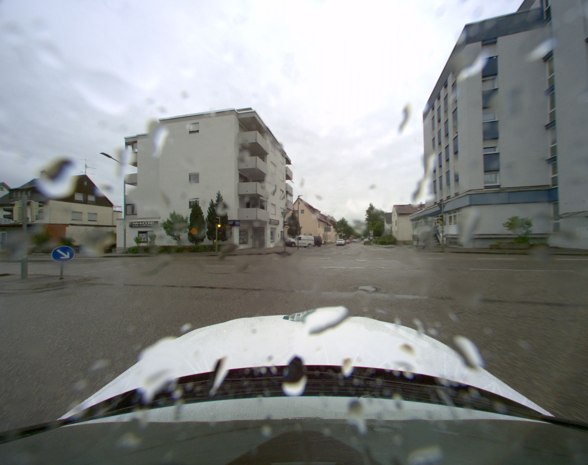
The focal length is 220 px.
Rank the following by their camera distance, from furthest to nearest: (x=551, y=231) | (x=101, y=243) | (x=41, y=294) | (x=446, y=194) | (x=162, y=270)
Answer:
(x=101, y=243), (x=446, y=194), (x=551, y=231), (x=162, y=270), (x=41, y=294)

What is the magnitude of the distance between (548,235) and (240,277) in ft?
79.8

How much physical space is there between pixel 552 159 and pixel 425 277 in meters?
20.3

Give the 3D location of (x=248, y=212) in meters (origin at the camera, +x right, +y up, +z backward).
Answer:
(-5.23, 1.95, -23.39)

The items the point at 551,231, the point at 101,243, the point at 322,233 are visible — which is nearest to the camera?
the point at 551,231

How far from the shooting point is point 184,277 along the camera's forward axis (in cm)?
843

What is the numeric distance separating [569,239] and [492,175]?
22.6 ft

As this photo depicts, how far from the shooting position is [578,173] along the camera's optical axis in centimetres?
1528

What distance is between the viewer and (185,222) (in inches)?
853

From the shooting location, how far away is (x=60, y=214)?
29.3m

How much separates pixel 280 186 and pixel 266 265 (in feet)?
76.6

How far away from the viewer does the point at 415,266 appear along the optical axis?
902cm

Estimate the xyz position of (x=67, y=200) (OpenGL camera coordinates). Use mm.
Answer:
(-31436, 4077, -29975)

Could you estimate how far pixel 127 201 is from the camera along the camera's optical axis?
96.2 ft

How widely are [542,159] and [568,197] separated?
152 inches

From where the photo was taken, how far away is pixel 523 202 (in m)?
18.3

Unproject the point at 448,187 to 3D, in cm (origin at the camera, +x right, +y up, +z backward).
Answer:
(1682, 479, -2467)

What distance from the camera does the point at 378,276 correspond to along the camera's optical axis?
7330mm

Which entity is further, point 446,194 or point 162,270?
point 446,194

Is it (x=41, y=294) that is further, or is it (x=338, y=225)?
(x=338, y=225)

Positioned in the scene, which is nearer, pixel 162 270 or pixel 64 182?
pixel 162 270

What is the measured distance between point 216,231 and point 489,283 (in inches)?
691

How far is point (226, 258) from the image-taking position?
48.1 ft
